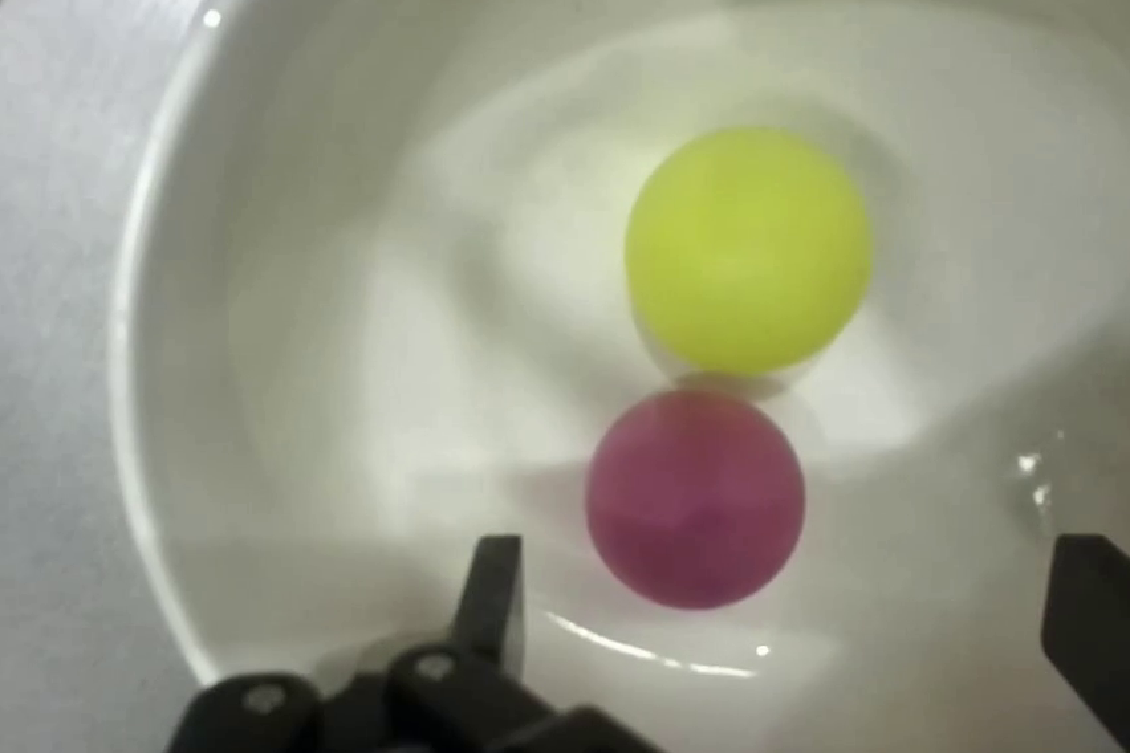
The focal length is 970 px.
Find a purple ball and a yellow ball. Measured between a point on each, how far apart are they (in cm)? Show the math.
Purple ball: pixel (694, 500), depth ≈ 17.0 cm
Yellow ball: pixel (750, 252), depth ≈ 14.3 cm
Offset across the image ≈ 3.9 cm
Depth offset = 17.0 - 14.3 = 2.7 cm
Total distance = √(offset across the image² + depth offset²) = √(3.9² + 2.7²) = 4.7 cm
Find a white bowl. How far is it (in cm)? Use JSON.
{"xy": [297, 296], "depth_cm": 14.8}
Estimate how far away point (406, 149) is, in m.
0.154
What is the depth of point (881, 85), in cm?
16.1
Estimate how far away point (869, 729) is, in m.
0.183
